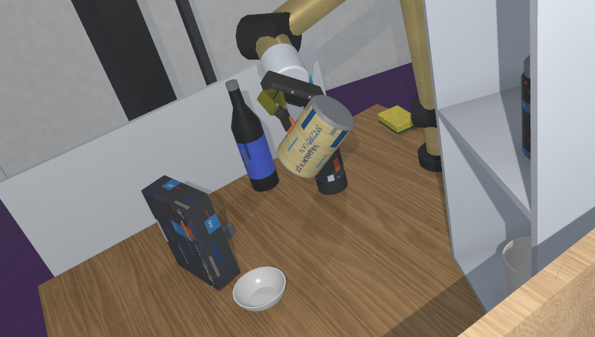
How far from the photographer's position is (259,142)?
127.4cm

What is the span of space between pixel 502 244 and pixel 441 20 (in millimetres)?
463

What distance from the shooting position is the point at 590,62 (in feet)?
1.503

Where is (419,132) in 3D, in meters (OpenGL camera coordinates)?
(0.334, 0.099, -1.395)

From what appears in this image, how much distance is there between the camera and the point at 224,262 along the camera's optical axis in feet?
3.463

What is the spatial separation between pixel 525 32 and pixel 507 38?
2.8 cm

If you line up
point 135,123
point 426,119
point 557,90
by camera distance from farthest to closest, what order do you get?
point 135,123 > point 426,119 > point 557,90

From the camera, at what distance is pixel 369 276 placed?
0.996 meters

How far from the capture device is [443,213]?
1.096 metres

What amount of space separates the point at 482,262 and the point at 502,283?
0.060 m

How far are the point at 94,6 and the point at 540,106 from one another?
2.018 metres

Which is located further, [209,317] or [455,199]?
[209,317]

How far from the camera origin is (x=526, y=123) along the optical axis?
0.606m

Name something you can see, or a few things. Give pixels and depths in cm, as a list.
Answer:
- bottle (251,142): 126.3 cm
- can (315,136): 72.0 cm
- sponge (396,119): 142.9 cm
- bowl (259,288): 103.6 cm

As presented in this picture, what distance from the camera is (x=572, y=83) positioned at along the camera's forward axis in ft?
1.533

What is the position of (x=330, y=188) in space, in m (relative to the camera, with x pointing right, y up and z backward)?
(0.082, -0.049, -1.243)

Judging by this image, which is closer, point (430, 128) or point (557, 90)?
point (557, 90)

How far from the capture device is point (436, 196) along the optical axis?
114.9cm
